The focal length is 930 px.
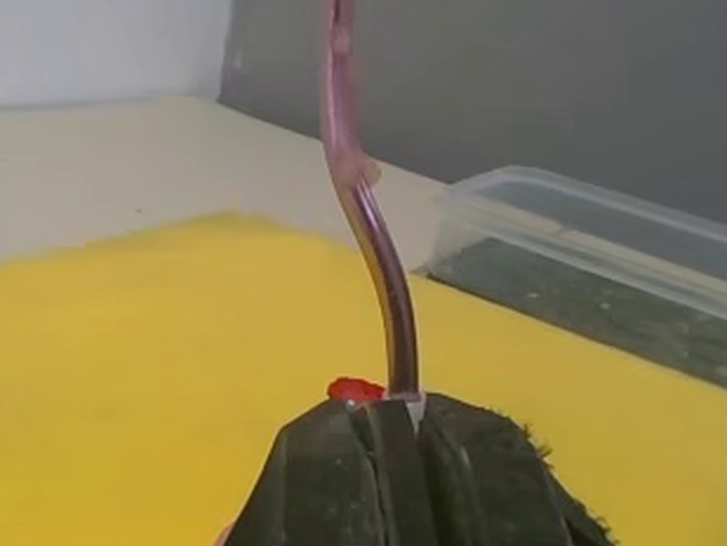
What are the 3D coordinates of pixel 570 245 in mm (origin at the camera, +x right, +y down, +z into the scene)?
(105, -12, 485)

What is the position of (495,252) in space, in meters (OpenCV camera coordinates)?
(0.069, -0.009, 0.506)

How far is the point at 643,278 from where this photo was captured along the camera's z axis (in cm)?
47.1

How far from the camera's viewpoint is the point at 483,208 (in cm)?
50.2

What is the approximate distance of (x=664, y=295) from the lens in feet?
1.535

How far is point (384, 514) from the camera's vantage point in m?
0.068

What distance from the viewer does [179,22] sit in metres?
0.906

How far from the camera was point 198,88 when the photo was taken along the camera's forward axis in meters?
0.961

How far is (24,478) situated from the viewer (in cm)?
27.0

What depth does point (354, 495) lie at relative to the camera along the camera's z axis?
6.9 centimetres

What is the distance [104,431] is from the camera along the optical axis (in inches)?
11.97

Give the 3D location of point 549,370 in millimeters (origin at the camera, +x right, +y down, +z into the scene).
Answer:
(85, 47, 435)
